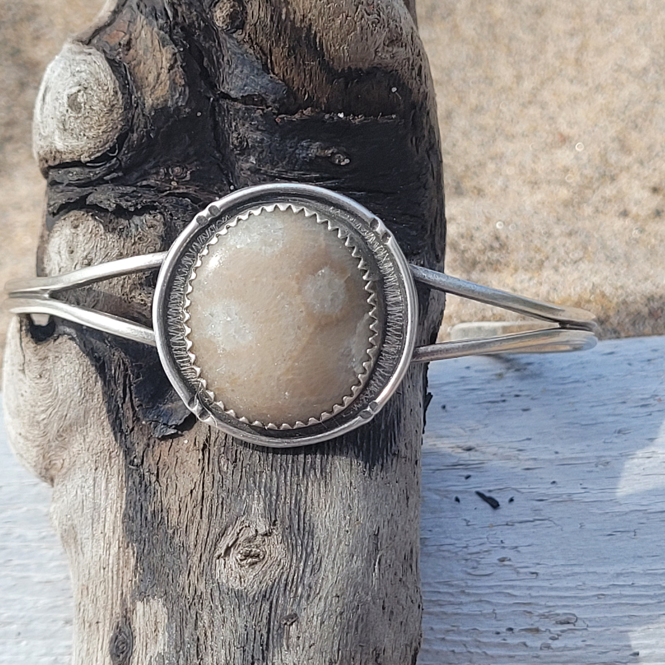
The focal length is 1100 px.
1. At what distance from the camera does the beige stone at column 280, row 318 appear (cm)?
11.3
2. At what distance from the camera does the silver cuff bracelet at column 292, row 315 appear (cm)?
11.3
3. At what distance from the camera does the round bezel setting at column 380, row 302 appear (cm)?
11.6
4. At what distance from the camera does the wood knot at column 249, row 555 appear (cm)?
11.4
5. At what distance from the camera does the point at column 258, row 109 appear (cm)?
11.6
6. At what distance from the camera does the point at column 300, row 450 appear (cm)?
11.8
